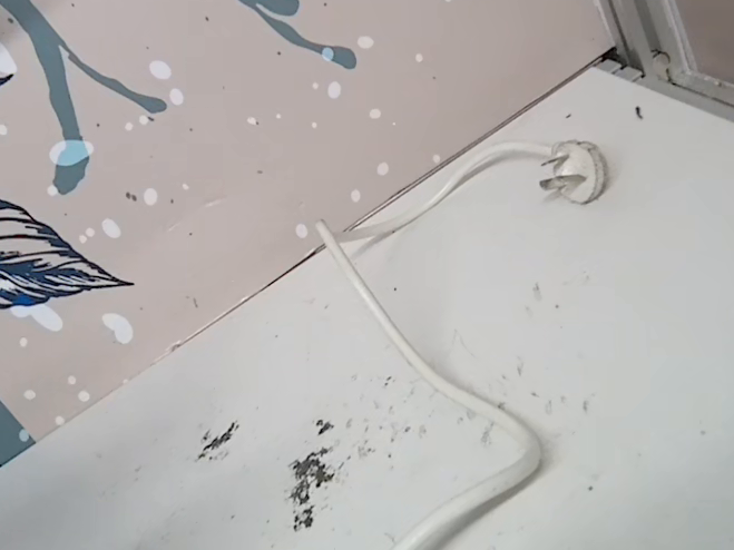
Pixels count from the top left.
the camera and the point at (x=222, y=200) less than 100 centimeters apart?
yes
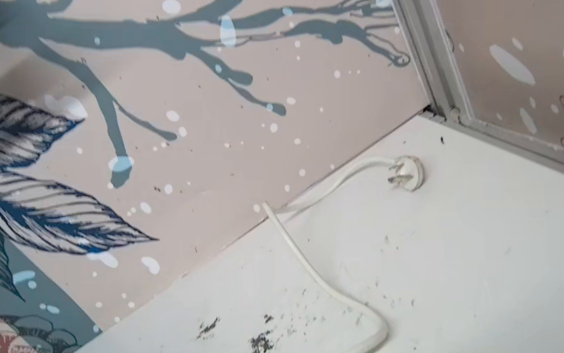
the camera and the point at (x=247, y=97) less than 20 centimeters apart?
no
